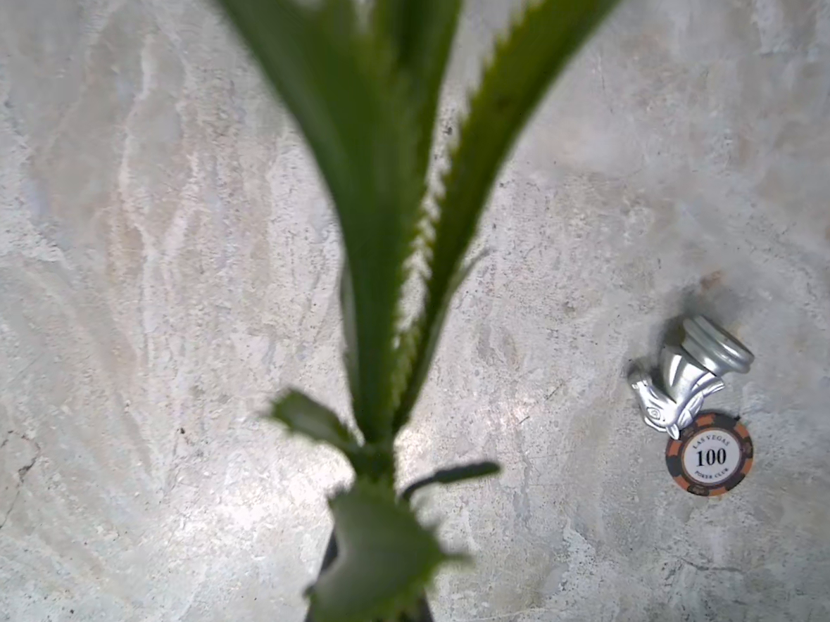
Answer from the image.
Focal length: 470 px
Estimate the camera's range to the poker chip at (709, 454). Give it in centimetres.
I'd estimate 23.5 cm.

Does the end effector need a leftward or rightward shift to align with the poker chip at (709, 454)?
Right!

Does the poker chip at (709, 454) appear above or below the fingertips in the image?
In the image, the poker chip at (709, 454) is above the fingertips.

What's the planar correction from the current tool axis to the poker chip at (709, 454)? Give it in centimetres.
The gripper should go 17.2 cm right and 9.3 cm down.

